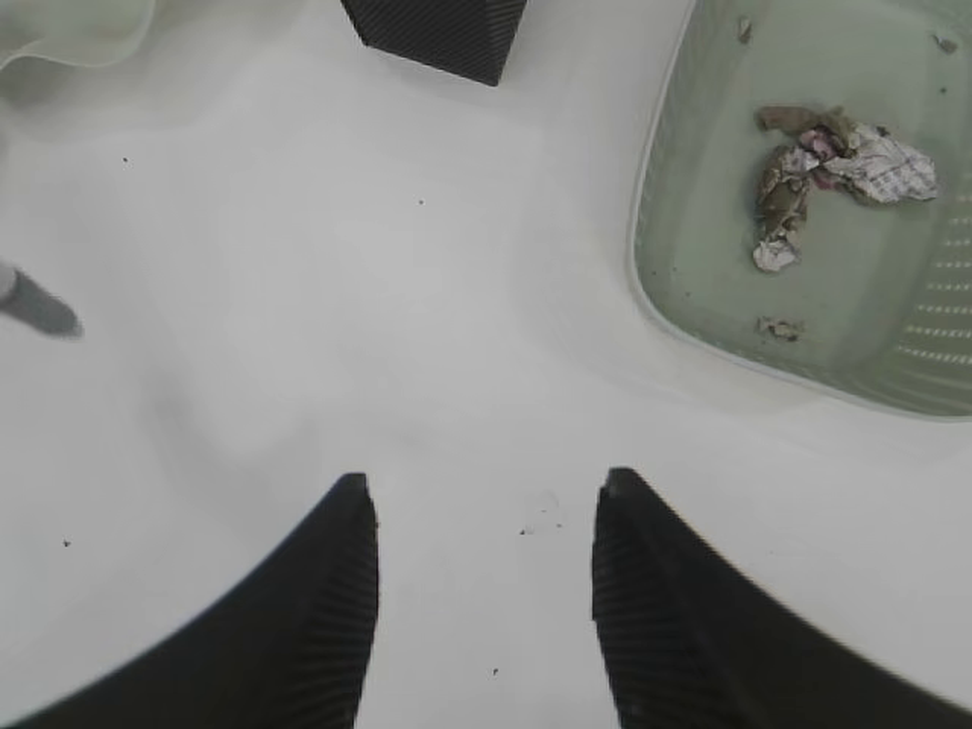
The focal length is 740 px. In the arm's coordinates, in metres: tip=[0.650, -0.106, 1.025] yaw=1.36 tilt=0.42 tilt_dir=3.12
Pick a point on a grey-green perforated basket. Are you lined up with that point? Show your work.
Grey-green perforated basket: at (667, 289)
Where the gripper would land: (514, 380)
Gap right in the picture ~ 0.073 m
Gap up in the picture ~ 0.042 m
Picture right, in the arm's axes = (cos(yaw), sin(yaw)) = (cos(1.36), sin(1.36)) = (0.209, 0.978)
Picture up, in the arm's axes = (-sin(yaw), cos(yaw)) = (-0.978, 0.209)
Move = gap right * picture right + gap up * picture up = 0.073 * (0.209, 0.978) + 0.042 * (-0.978, 0.209) = (-0.026, 0.080) m
New position = tip + move = (0.650, -0.106) + (-0.026, 0.080) = (0.624, -0.026) m
Length of the move = sqrt((-0.026)**2 + 0.080**2) = 0.084 m
Lined up (within 0.02 m)? 0.084 >= 0.02, so no
